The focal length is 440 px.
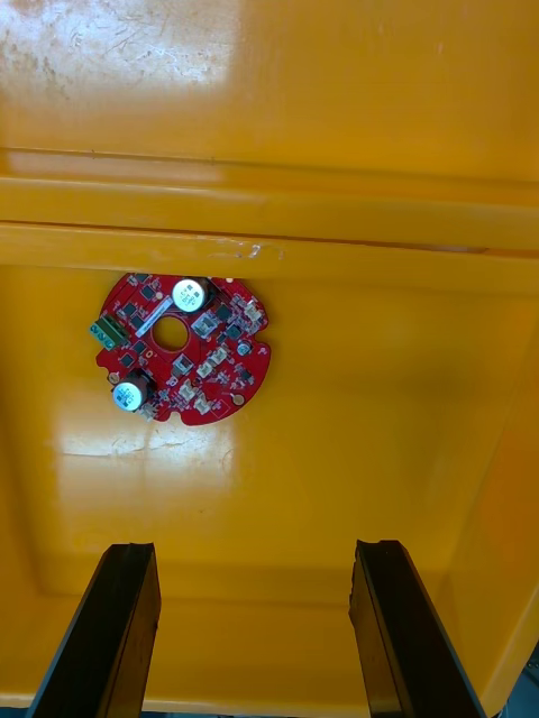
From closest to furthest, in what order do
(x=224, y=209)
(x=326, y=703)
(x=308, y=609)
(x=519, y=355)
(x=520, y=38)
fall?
(x=224, y=209) → (x=520, y=38) → (x=519, y=355) → (x=326, y=703) → (x=308, y=609)

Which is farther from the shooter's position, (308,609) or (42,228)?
(308,609)

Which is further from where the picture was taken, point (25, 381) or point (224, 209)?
point (25, 381)

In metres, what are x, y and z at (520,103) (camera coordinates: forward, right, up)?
(0.191, 0.115, 0.107)

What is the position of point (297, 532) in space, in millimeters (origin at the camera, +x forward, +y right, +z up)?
(300, 26, -126)

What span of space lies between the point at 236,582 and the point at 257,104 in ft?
1.010

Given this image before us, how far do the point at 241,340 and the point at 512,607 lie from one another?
21.4 cm

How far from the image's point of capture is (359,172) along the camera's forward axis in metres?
0.203

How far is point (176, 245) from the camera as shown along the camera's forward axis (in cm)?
15.4

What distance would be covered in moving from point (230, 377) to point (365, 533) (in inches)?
6.17

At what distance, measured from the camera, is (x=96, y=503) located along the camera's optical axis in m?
0.291

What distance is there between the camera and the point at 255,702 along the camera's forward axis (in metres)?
0.274

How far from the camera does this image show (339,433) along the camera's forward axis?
0.871 feet

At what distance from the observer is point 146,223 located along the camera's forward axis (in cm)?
15.1

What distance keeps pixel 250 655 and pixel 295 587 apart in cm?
5.3

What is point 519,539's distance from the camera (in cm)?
24.4

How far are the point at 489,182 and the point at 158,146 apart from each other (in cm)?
15.4

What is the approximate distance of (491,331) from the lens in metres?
0.238

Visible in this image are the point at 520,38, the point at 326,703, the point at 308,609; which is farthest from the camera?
the point at 308,609

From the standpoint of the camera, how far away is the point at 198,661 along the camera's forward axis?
0.293 meters

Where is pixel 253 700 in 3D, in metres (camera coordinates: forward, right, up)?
(0.275, -0.004, -0.222)

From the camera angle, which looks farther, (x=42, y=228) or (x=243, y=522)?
(x=243, y=522)

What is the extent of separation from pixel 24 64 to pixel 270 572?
13.04 inches
